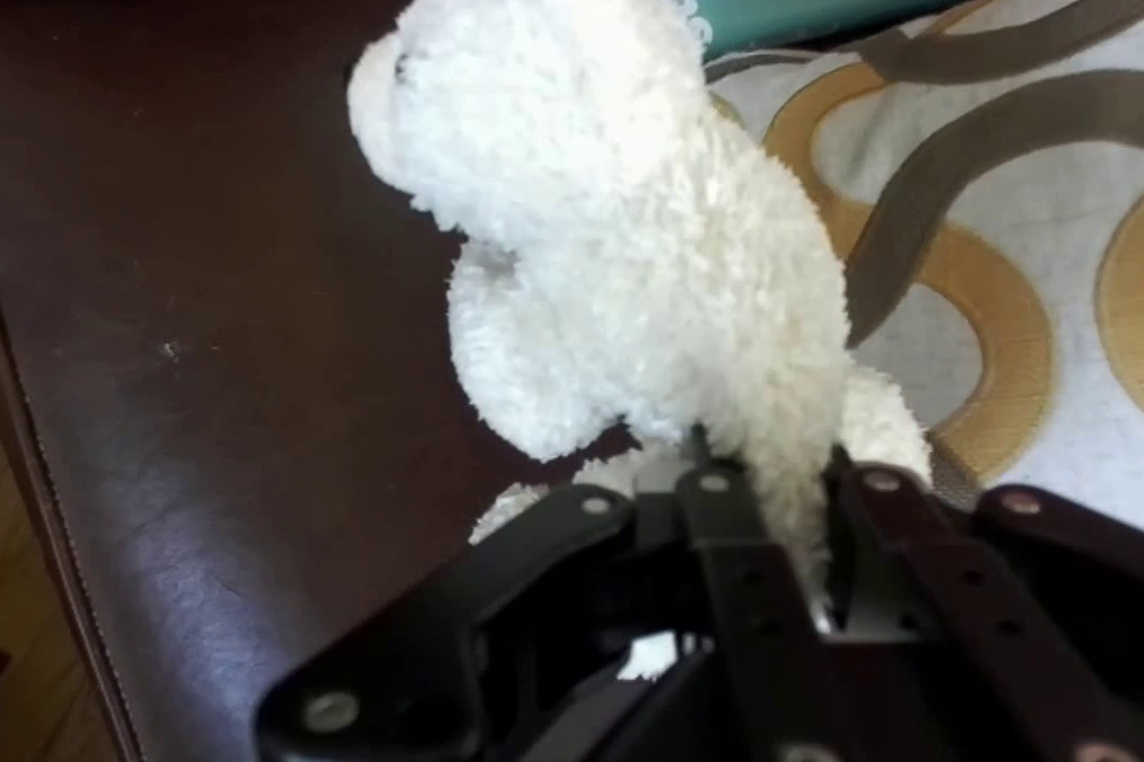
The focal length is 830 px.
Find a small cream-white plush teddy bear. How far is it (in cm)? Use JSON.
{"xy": [648, 306], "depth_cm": 15.1}
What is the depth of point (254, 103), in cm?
37.7
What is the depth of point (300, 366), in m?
0.363
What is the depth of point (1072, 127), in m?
0.243
